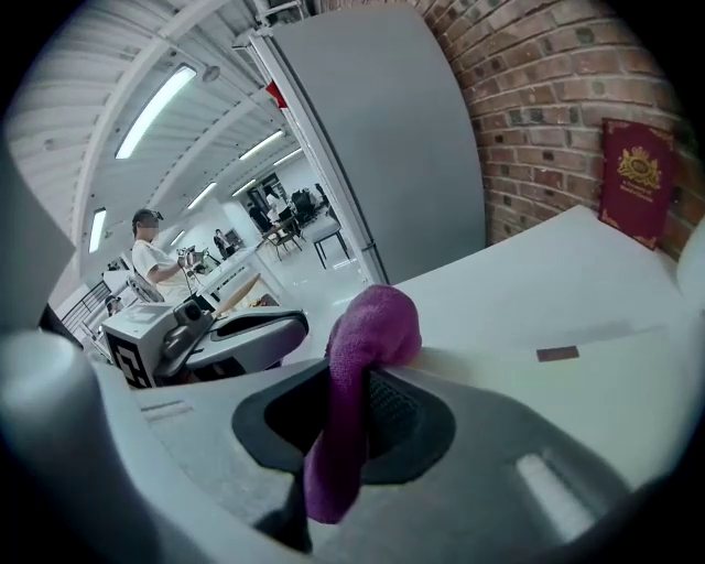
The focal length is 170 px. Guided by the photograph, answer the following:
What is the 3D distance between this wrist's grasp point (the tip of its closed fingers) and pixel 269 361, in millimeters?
55

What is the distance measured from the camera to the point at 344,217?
0.534 meters

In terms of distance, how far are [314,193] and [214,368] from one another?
472.4cm

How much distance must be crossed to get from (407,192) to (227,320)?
0.576 meters

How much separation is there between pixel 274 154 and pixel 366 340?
4958 mm

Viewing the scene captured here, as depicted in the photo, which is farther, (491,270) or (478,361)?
(491,270)

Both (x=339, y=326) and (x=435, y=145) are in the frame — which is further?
(x=435, y=145)

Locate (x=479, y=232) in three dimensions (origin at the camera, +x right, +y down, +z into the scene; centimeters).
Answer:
(56.3, -18.9, 59.0)

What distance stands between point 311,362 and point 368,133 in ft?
1.868

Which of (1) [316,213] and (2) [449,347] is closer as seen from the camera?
(2) [449,347]

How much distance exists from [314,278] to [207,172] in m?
4.095

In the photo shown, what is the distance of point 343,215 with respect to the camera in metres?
0.528

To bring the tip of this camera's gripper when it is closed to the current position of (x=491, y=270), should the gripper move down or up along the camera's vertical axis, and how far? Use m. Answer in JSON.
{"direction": "up", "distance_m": 0.064}

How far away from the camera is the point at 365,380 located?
0.088 m

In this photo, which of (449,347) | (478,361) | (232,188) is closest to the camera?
(478,361)

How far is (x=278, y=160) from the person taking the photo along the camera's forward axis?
3562 millimetres

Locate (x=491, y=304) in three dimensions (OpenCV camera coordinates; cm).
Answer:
(19.3, 3.7, 18.1)

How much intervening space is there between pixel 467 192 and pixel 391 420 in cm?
71.6

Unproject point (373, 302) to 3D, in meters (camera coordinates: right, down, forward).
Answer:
(0.018, 0.017, 0.112)

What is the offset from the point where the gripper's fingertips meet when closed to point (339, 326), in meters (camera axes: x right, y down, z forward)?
(0.002, -0.019, 0.004)

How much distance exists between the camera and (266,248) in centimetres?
396.5

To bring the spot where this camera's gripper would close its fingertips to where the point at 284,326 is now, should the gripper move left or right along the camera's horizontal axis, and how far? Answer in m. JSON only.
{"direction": "left", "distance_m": 0.043}

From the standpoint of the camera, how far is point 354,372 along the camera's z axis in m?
0.087

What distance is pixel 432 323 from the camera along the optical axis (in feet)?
0.677

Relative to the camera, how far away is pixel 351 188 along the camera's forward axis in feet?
1.600

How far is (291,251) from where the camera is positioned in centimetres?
359.7

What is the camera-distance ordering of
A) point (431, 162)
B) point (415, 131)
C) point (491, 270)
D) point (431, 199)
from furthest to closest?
point (431, 199) > point (431, 162) > point (415, 131) > point (491, 270)
